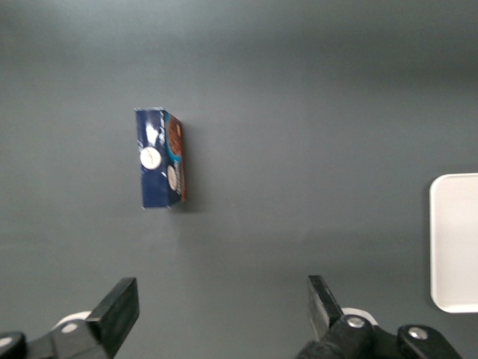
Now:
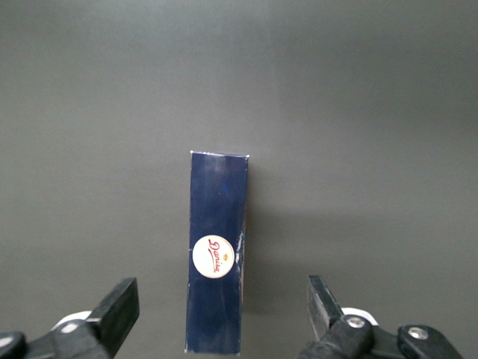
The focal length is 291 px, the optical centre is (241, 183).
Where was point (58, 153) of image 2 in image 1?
[65, 122]
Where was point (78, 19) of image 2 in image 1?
[69, 40]
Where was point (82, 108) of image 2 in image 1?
[76, 93]
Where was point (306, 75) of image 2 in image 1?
[208, 58]
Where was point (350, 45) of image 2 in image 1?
[233, 37]
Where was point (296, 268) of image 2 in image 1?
[215, 179]
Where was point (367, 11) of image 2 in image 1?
[241, 15]
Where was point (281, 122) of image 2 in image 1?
[195, 89]
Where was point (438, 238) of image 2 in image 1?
[301, 151]
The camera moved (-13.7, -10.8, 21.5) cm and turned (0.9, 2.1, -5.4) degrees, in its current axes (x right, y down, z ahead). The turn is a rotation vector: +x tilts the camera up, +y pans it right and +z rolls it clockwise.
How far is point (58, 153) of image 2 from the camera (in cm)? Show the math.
Same point in image 1: (65, 122)
Lens distortion: small
With the camera's turn undone = (65, 122) rotated by (-0.9, -2.1, 5.4) degrees = (57, 108)
Shift in y = 108 - 153 = -45 px
Pixels from centre = 108 - 183 = -75 px
Depth = (focal length * move down - pixels from centre * move ahead) / shift = (291 * (-10.8) - (-75) * 21.5) / (-45) = (-3142.8 - (-1612.5)) / (-45) = -1530.3 / (-45) = 34.0 cm
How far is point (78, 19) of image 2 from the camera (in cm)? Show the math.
Same point in image 1: (69, 40)
Lens distortion: small
With the camera's turn undone = (69, 40) rotated by (-0.9, -2.1, 5.4) degrees = (70, 26)
Shift in x = 70 - 78 = -8 px, too small to triangulate
Estimated depth ≈ 33.6 cm
